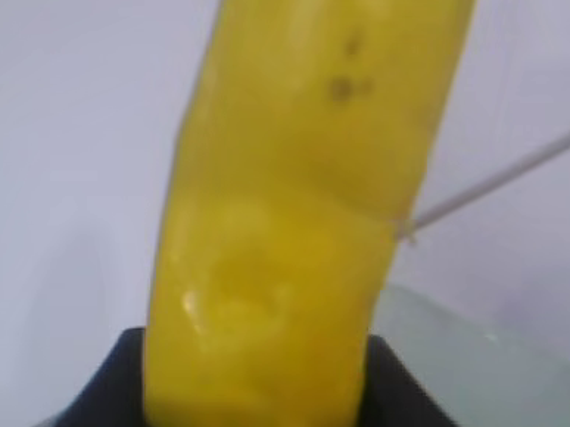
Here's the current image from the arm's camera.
> How far away from the viewer does the surface at <329, 8> sit?
A) 0.09 metres B) 0.15 metres
A
> Checking: how far is the surface at <551, 71> from my camera right now?
A) 0.41 metres B) 0.60 metres
A
> What is the depth value of the surface at <442, 149>?
A) 0.40 metres B) 0.26 metres
A
